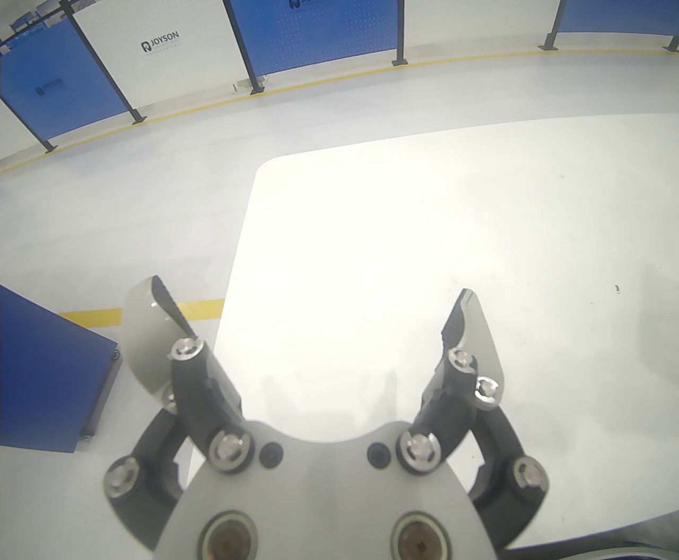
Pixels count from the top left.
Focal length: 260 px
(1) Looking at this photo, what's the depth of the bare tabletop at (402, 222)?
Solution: 37.9 centimeters.
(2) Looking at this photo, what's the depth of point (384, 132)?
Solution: 179.9 centimeters.
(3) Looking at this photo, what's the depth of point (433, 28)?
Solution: 218.6 centimeters.
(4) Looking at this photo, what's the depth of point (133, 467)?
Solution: 6.6 centimeters.
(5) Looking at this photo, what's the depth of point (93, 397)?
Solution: 106.0 centimeters.
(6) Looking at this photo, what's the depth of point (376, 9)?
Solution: 206.6 centimeters.
